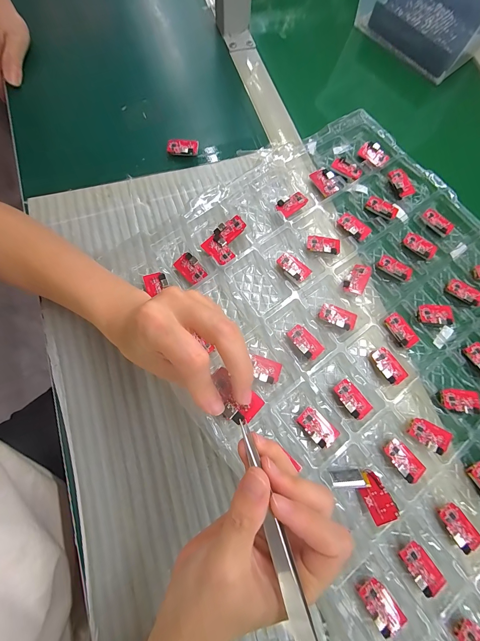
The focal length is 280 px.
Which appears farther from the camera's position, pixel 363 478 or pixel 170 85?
pixel 170 85

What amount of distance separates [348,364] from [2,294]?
1.335 m

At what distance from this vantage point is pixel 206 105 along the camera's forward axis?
47.7cm

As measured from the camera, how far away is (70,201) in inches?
12.56

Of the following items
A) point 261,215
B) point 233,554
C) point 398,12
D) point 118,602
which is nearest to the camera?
point 233,554

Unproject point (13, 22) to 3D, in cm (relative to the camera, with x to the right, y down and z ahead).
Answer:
(-28.4, -37.3, 35.3)

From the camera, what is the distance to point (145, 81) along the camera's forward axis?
0.441 metres

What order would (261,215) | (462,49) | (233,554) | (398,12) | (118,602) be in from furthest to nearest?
1. (398,12)
2. (462,49)
3. (261,215)
4. (118,602)
5. (233,554)

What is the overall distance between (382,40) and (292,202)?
34.7cm

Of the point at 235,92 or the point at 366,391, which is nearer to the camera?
the point at 366,391

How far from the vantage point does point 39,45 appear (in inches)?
15.02

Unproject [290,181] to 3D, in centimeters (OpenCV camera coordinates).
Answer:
(5.8, -16.1, 32.7)

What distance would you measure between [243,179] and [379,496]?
1.100 ft

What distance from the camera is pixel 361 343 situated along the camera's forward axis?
0.936 feet

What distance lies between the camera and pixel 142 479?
0.249 metres

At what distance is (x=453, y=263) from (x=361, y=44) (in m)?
0.403

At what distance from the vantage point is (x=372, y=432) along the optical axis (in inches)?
10.21

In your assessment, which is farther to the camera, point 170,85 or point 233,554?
point 170,85

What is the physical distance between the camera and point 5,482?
8.31 inches

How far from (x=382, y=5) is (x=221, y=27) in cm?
23.4

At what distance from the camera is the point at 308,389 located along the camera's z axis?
0.268 metres

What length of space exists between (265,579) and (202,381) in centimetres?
10.6

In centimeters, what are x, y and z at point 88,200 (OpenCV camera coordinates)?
(-17.1, -13.5, 31.7)
